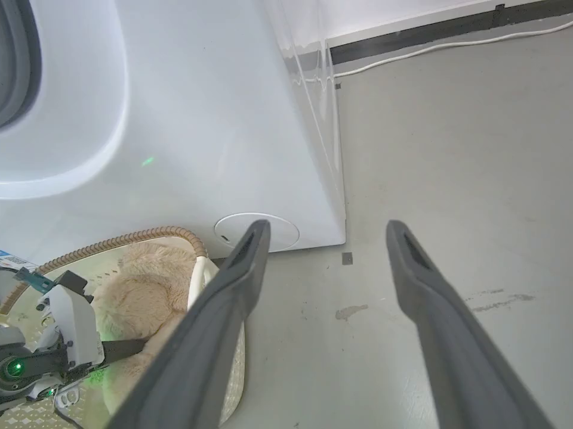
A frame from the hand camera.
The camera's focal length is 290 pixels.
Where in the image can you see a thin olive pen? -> Can't see any thin olive pen.
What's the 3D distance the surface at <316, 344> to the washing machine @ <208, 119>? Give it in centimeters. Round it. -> 31
